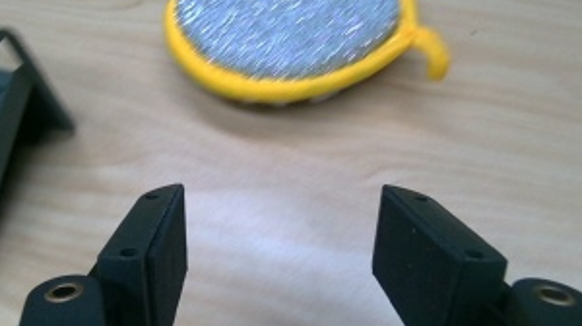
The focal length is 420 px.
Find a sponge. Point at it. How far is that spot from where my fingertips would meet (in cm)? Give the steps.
Where the fingertips would meet: at (281, 228), depth ≈ 11.2 cm
Sponge: at (280, 35), depth ≈ 17.9 cm
Forward = object depth - fingertip depth = 17.9 - 11.2 = 6.7 cm
Right of the fingertips ≈ 0.5 cm
Down from the fingertips ≈ -7.8 cm
Straight-line distance = √(forward² + right² + down²) = √(6.7² + 0.5² + (-7.8)²) = 10.3 cm
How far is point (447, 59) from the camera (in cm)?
16.4
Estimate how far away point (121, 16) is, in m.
0.248
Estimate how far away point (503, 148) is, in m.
0.171
